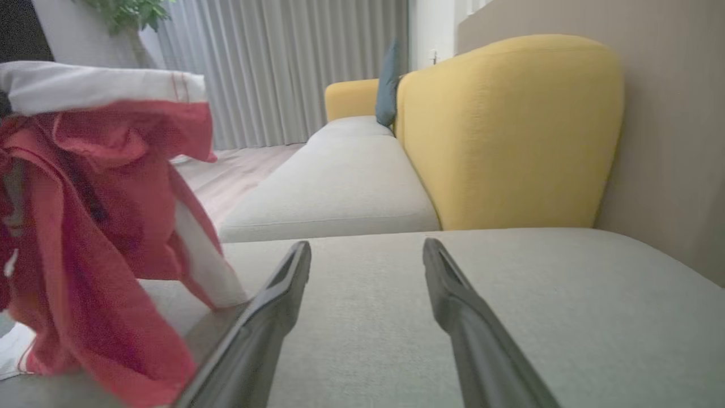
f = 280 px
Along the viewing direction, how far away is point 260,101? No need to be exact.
353 centimetres
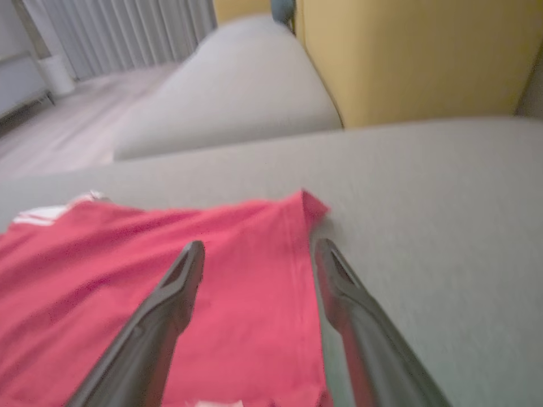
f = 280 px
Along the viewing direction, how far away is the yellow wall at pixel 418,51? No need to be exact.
48 centimetres
